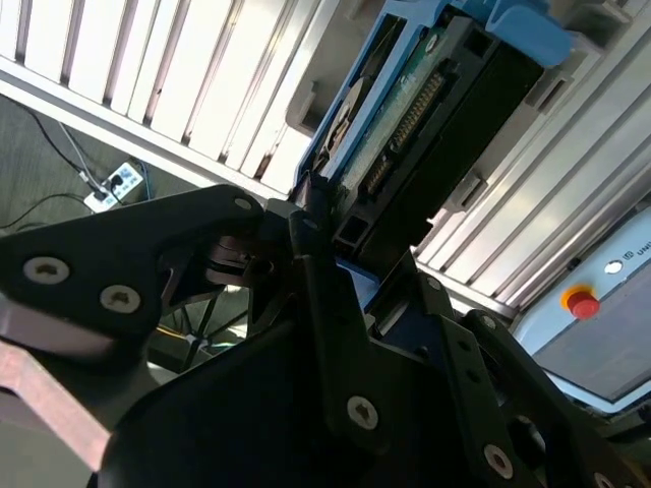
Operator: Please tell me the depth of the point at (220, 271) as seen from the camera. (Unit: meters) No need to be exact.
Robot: 0.11 meters
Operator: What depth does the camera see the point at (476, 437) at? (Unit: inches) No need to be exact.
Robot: 3 inches
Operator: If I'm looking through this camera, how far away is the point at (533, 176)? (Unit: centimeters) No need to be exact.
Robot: 41 centimeters
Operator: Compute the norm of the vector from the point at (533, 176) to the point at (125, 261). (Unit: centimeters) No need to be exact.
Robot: 43 centimeters
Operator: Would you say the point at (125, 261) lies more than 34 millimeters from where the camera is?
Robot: yes
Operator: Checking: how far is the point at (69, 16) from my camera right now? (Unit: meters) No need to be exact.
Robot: 0.35 meters
